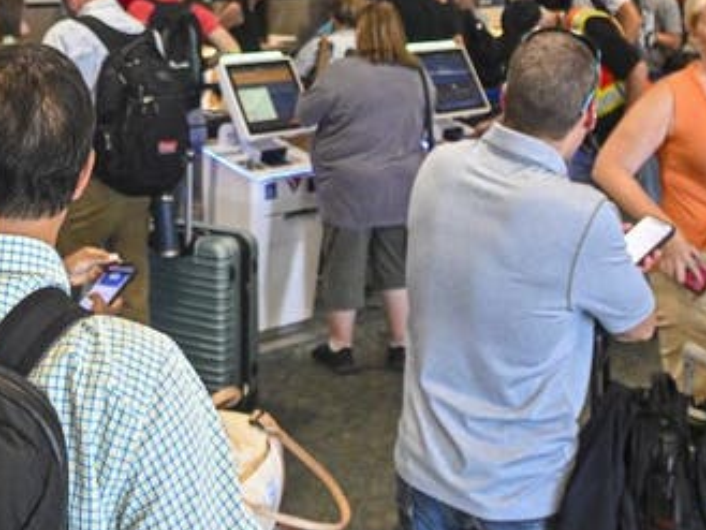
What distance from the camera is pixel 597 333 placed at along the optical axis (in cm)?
245

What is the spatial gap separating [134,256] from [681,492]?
113 inches

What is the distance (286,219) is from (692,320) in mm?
2653

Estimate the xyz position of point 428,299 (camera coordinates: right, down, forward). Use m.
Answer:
(0.12, 0.06, 2.45)

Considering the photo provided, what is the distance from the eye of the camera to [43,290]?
141 cm

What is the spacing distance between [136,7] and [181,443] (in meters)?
5.49

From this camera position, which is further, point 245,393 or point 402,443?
point 245,393

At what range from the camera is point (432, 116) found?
5.45 meters

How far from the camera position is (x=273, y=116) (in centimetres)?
592

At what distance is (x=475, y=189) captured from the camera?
2.37 m

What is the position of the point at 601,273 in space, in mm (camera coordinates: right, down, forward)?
(388, 13, 2307)

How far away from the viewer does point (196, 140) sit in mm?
5240

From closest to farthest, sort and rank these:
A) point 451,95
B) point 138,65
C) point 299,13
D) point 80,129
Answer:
1. point 80,129
2. point 138,65
3. point 451,95
4. point 299,13

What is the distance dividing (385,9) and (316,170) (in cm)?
64

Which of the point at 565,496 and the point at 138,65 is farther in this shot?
the point at 138,65

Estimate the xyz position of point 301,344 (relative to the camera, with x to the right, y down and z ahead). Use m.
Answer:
(-0.21, 0.33, 6.02)

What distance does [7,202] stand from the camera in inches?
55.6

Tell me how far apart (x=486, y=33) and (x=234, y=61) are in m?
2.23

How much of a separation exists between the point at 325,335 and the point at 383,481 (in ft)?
5.48

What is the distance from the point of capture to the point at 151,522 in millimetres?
1430

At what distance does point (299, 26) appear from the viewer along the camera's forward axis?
12715 millimetres

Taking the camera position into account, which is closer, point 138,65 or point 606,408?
point 606,408

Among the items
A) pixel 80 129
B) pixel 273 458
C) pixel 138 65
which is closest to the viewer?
pixel 80 129
